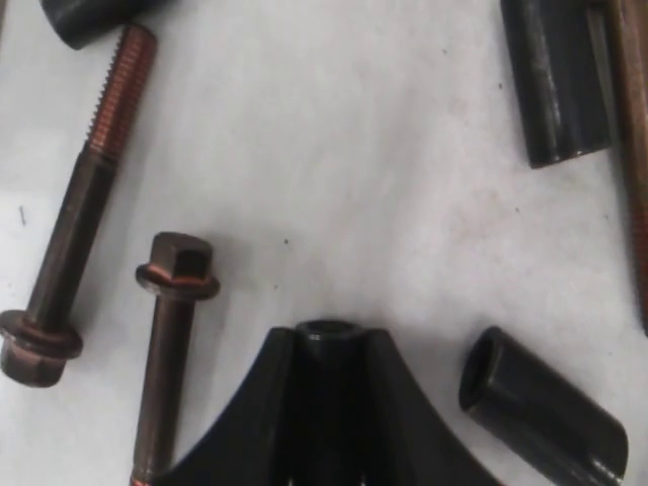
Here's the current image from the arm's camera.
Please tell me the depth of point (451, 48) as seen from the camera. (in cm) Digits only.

11.3

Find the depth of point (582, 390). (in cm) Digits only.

11.5

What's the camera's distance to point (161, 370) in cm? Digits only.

11.1

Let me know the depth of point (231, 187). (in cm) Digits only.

11.7

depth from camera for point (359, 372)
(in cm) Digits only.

10.4

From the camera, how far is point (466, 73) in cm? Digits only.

11.3

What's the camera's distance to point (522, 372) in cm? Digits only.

10.7

